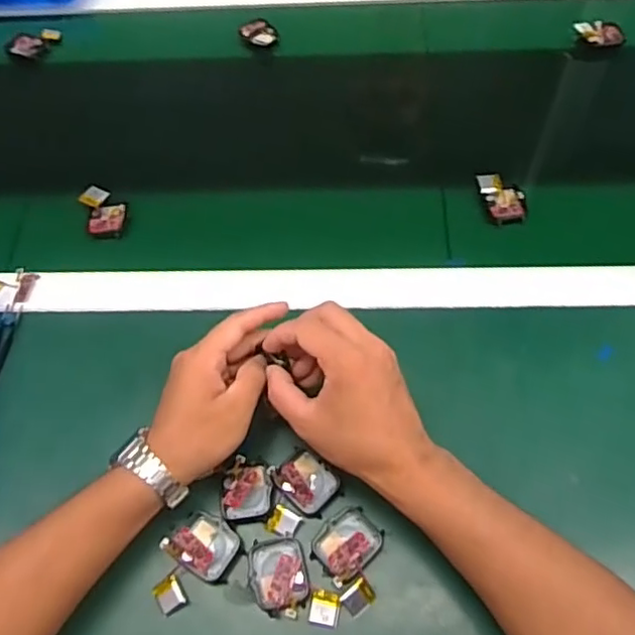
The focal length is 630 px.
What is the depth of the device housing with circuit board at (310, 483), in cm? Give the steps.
Opposite edges: (285, 461), (328, 503)
Physical size ≈ 4.4 cm
Apparent size = sqrt((328 - 285)^2 + (503 - 461)^2) = 60 px
Distance = focal length * physical size / apparent size = 630 * 4.4 / 60 = 46.2 cm
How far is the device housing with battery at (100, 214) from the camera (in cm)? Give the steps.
Opposite edges: (98, 186), (98, 238)
Physical size ≈ 5.0 cm
Apparent size = 238 - 186 = 52 px
Distance = focal length * physical size / apparent size = 630 * 5.0 / 52 = 60.6 cm
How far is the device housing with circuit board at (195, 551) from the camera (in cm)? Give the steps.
Opposite edges: (176, 527), (230, 566)
Physical size ≈ 4.7 cm
Apparent size = sqrt((230 - 176)^2 + (566 - 527)^2) = 67 px
Distance = focal length * physical size / apparent size = 630 * 4.7 / 67 = 44.2 cm
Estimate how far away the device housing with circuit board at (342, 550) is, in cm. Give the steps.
Opposite edges: (323, 569), (372, 523)
Physical size ≈ 4.7 cm
Apparent size = sqrt((372 - 323)^2 + (569 - 523)^2) = 67 px
Distance = focal length * physical size / apparent size = 630 * 4.7 / 67 = 44.2 cm
